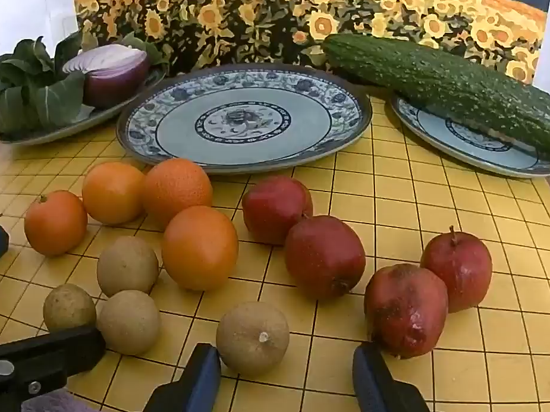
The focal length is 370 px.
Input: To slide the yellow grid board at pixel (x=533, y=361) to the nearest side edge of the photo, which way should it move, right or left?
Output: right
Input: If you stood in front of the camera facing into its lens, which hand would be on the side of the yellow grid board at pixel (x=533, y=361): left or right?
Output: left
